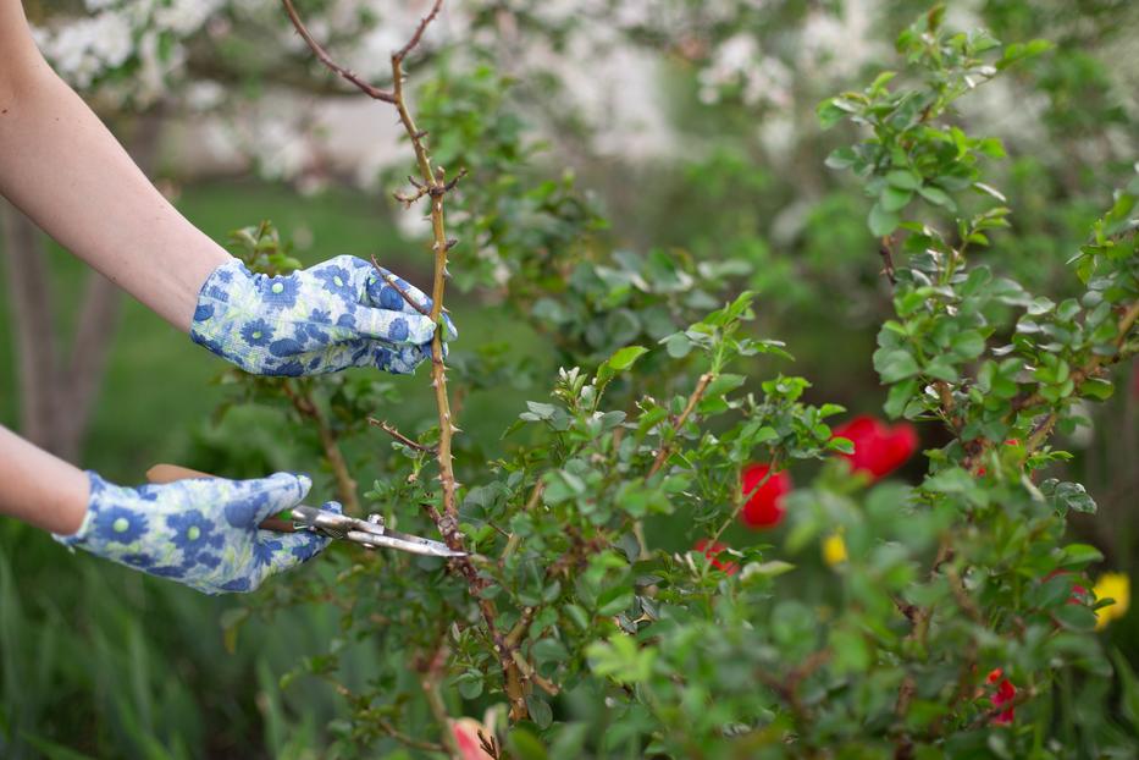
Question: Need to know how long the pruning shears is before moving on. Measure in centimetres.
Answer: 21.0 centimetres

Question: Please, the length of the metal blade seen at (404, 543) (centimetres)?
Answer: 7.7 centimetres

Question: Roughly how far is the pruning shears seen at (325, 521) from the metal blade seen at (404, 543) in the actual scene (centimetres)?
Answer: 5.4 centimetres

